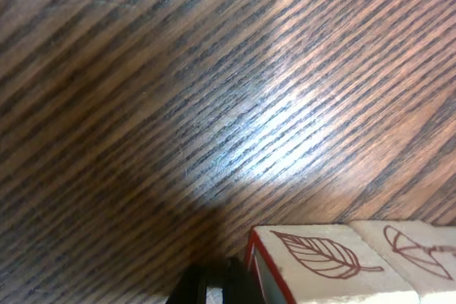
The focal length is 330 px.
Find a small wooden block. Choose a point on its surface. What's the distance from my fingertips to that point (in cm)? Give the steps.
Where the fingertips would meet: at (206, 279), depth ≈ 9.5 cm
Small wooden block: at (339, 299), depth ≈ 6.8 cm
Forward = object depth − fingertip depth = 6.8 − 9.5 = -2.7 cm
Right of the fingertips ≈ 2.8 cm
Down from the fingertips ≈ -0.5 cm
Distance = √(forward² + right² + down²) = √((-2.7)² + 2.8² + (-0.5)²) = 3.9 cm
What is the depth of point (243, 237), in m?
0.094
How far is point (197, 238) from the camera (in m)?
0.091
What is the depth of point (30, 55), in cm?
6.5
